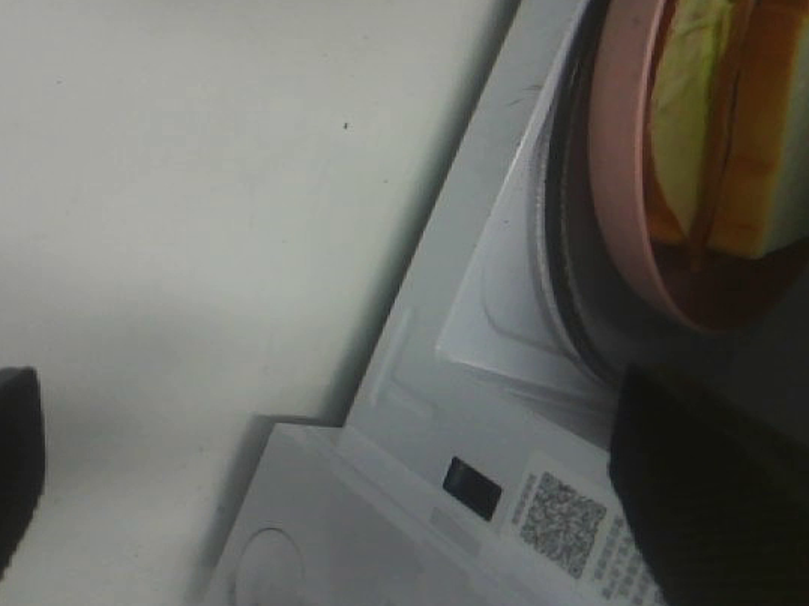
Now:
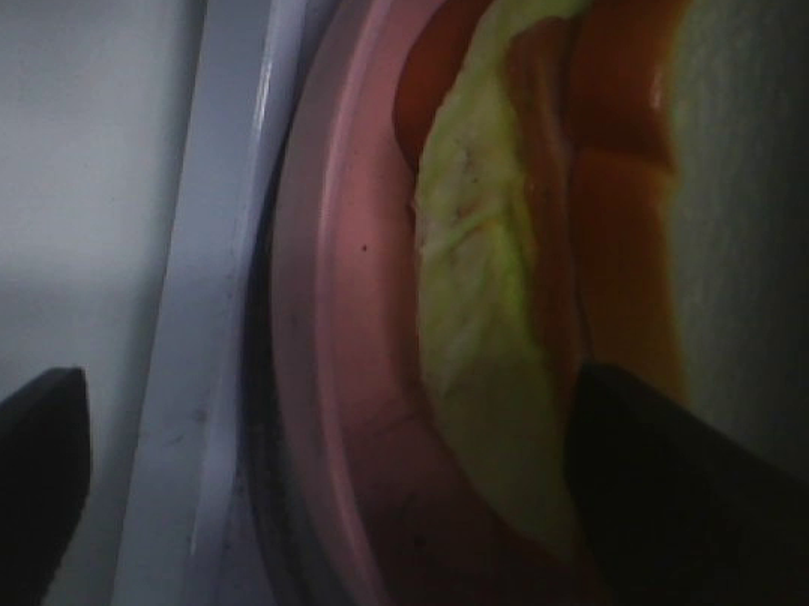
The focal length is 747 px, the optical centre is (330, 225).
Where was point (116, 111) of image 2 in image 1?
out of view
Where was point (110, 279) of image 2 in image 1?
[467, 24]
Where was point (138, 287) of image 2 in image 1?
[477, 35]
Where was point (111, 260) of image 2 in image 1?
[471, 13]
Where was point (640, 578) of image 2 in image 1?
on the gripper
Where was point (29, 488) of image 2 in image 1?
on the gripper
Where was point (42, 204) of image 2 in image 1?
out of view
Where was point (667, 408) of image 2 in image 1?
on the gripper
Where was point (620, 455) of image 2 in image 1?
on the gripper
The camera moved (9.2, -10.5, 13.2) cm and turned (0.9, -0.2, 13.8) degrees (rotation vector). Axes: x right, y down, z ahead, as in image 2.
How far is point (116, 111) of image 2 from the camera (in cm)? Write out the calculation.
Same point in image 1: out of view, so can't triangulate
Depth by eye: about 18.5 cm
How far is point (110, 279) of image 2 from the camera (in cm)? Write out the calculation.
Same point in image 1: (467, 24)
Lens distortion: small
Corrected for the turn = (467, 24) rotated by (-0.9, 0.2, -13.8) degrees = (419, 9)
Parallax in x = 419 - 110 = 309 px
Pixels from centre = 419 - 330 = 89 px
Depth = (focal length * move right - pixels from centre * move ahead) / parallax = (747 * 9.2 - 89 * 13.2) / 309 = (6872.4 - 1174.8) / 309 = 5697.6 / 309 = 18.4 cm
